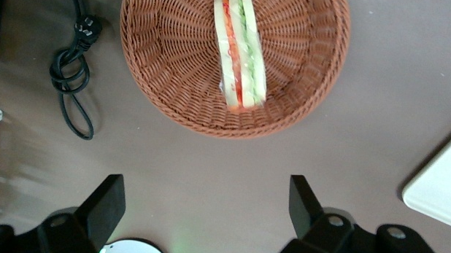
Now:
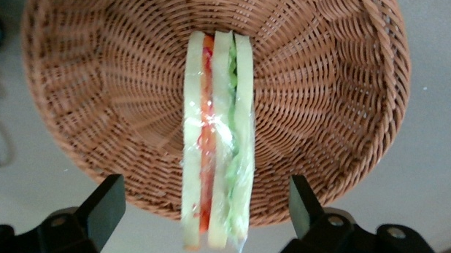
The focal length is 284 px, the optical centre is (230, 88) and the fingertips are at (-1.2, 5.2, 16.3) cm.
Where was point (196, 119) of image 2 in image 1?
[225, 40]
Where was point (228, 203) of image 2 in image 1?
[251, 80]
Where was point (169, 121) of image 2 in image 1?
[208, 66]
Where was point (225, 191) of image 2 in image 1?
[248, 73]
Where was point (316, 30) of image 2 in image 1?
out of view
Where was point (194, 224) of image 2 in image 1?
[234, 94]
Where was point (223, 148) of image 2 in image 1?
[243, 52]
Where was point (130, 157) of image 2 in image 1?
[185, 98]
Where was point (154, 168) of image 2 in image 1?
[202, 105]
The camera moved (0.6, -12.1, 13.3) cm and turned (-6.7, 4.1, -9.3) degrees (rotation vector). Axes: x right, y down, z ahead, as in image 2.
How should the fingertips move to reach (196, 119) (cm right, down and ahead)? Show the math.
Same point in image 1: (225, 40)
Lens distortion: small
Corrected for the turn = (225, 40) rotated by (6.7, -4.1, 9.3) degrees = (215, 3)
Parallax in y = 3 - 119 = -116 px
Pixels from centre = 3 - 88 = -85 px
Depth = (focal length × move down - pixels from centre × move ahead) / parallax = (284 × (-12.1) - (-85) × 13.3) / (-116) = (-3436.4 - (-1130.5)) / (-116) = -2305.9 / (-116) = 19.9 cm
Right of the camera = (x - centre x) × depth / focal length = (196 - 230) × 19.9 / 284 = -2.4 cm
Down from the camera = (y - centre y) × depth / focal length = (119 - 88) × 19.9 / 284 = 2.2 cm
Offset = (right, down, depth) - fingertips = (-2.4, 2.2, 19.9) - (-1.2, 5.2, 16.3) = (-1.2, -3.0, 3.6) cm
Would the fingertips close on that exact spot? no
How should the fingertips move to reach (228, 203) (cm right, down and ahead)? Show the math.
Same point in image 1: (251, 80)
Lens distortion: small
Corrected for the turn = (251, 80) rotated by (6.7, -4.1, 9.3) degrees = (235, 49)
Parallax in y = 49 - 203 = -154 px
Pixels from centre = 49 - 88 = -39 px
Depth = (focal length × move down - pixels from centre × move ahead) / parallax = (284 × (-12.1) - (-39) × 13.3) / (-154) = (-3436.4 - (-518.7)) / (-154) = -2917.7 / (-154) = 18.9 cm
Right of the camera = (x - centre x) × depth / focal length = (228 - 230) × 18.9 / 284 = -0.1 cm
Down from the camera = (y - centre y) × depth / focal length = (203 - 88) × 18.9 / 284 = 7.7 cm
Offset = (right, down, depth) - fingertips = (-0.1, 7.7, 18.9) - (-1.2, 5.2, 16.3) = (1.1, 2.5, 2.6) cm
Would the fingertips close on that exact spot? no
